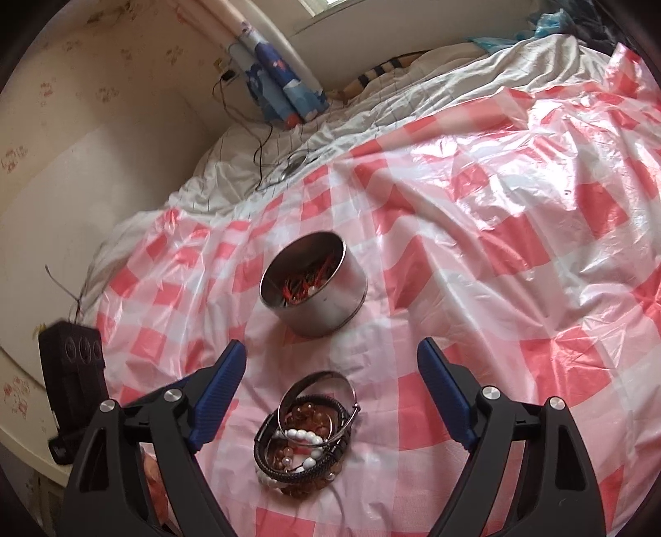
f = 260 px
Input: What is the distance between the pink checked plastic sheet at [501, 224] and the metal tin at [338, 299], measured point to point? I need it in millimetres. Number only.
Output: 159
